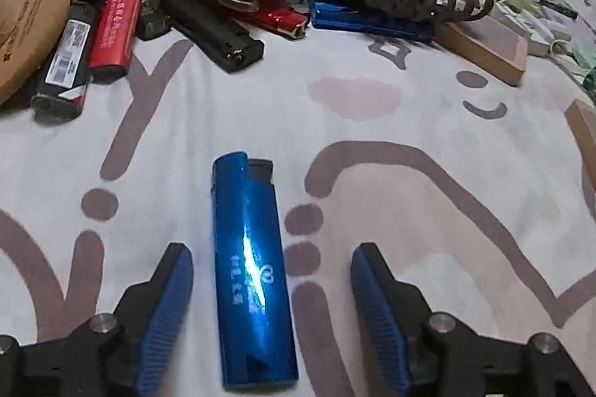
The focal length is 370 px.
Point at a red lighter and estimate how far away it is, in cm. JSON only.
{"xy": [111, 54], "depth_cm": 15.8}
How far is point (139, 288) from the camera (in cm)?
9.1
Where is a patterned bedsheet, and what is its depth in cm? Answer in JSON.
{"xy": [11, 225], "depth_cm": 10.8}
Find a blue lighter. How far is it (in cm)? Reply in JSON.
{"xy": [258, 352], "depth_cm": 9.3}
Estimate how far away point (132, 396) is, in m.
0.062
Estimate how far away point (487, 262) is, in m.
0.125
